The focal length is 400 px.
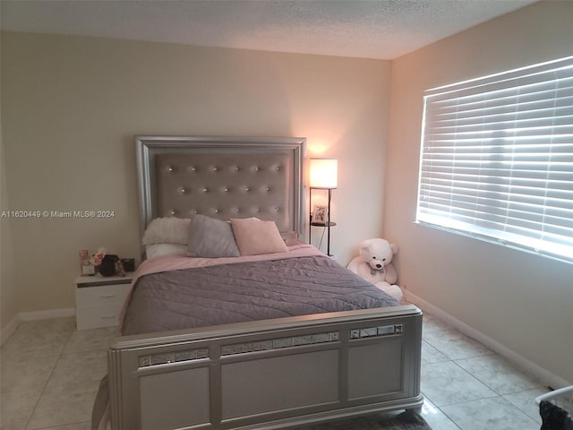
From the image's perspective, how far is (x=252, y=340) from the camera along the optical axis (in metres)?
1.90

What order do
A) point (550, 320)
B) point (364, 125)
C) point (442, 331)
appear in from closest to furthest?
point (550, 320) → point (442, 331) → point (364, 125)

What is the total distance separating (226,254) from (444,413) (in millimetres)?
1794

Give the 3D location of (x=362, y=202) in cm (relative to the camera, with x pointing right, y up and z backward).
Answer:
(80, 14, -421)

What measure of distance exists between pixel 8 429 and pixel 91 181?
1946 millimetres

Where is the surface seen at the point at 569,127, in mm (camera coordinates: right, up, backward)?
(1683, 518, -2355)

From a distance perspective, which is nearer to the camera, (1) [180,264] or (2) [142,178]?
(1) [180,264]

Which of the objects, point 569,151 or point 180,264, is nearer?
point 569,151

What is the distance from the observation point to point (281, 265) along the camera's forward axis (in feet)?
9.56

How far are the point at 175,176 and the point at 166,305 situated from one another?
163 centimetres

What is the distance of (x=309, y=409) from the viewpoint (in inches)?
78.7

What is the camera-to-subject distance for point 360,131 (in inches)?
161

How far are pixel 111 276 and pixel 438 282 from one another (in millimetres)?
2825

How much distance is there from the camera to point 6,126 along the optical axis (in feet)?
10.4

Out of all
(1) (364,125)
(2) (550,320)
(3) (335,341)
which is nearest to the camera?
(3) (335,341)

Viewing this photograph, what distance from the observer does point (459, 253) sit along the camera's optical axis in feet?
10.6

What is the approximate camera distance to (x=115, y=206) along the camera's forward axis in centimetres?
349

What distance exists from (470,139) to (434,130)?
0.47 m

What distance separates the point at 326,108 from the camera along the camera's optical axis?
12.9 feet

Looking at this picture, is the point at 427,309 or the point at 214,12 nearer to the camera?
the point at 214,12

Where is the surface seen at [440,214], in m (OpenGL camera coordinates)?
(1.36, 0.00, -3.51)

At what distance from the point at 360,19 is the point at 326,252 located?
2.22 meters

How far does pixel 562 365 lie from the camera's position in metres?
2.41
